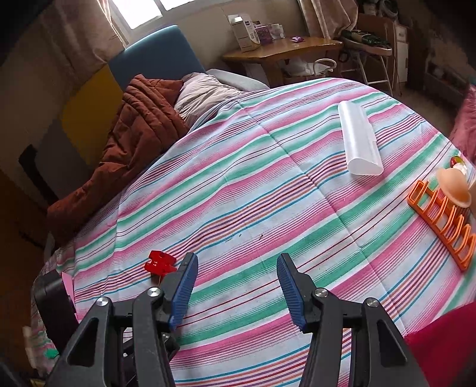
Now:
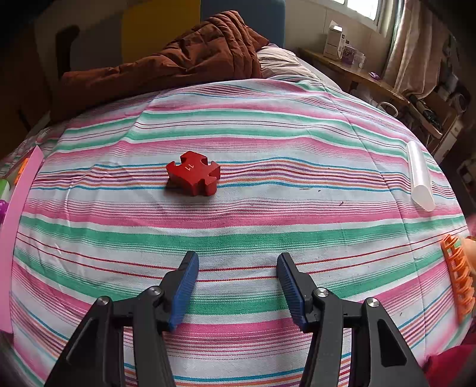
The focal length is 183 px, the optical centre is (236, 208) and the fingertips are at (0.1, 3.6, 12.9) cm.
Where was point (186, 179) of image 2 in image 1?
[155, 271]
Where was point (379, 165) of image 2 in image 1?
[303, 163]
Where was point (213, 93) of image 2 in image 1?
[153, 179]
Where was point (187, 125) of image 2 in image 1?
[147, 221]
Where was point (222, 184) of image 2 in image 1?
[177, 262]
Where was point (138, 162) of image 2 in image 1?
[130, 264]
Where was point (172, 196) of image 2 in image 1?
[156, 281]
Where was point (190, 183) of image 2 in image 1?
[159, 274]
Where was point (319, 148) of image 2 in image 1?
[236, 191]
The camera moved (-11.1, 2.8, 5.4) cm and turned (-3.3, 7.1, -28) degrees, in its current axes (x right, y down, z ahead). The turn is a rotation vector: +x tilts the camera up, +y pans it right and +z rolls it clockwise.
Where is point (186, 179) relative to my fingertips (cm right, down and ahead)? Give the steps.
In image 1: (155, 271)
Lens distortion: too large to triangulate
Depth ≈ 14.0 cm
Right of the camera ≈ -4.0 cm
Down from the camera ≈ -2.3 cm
Offset = (right, down, depth) - fingertips = (-4.0, -2.3, 14.0) - (0.1, 3.6, 12.9) = (-4.1, -5.9, 1.1) cm
If I closed now, would that point be between the fingertips? no
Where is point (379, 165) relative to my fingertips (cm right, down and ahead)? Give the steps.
In image 1: (303, 163)
Lens distortion: too large to triangulate
Depth ≈ 18.9 cm
Right of the camera ≈ 19.5 cm
Down from the camera ≈ -5.9 cm
Offset = (right, down, depth) - fingertips = (19.5, -5.9, 18.9) - (0.1, 3.6, 12.9) = (19.4, -9.5, 6.0) cm
If I closed now, would that point be between the fingertips? no
